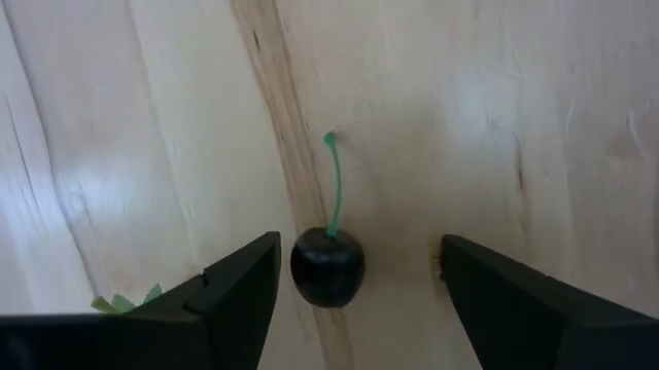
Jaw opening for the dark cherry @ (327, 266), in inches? Maybe 1.0 inches.
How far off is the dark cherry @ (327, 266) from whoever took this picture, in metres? I'd say 0.107 metres.
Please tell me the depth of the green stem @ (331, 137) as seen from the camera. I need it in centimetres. Looks like 11.1 centimetres.
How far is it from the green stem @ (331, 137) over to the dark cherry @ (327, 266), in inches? Straight line: 1.7 inches.
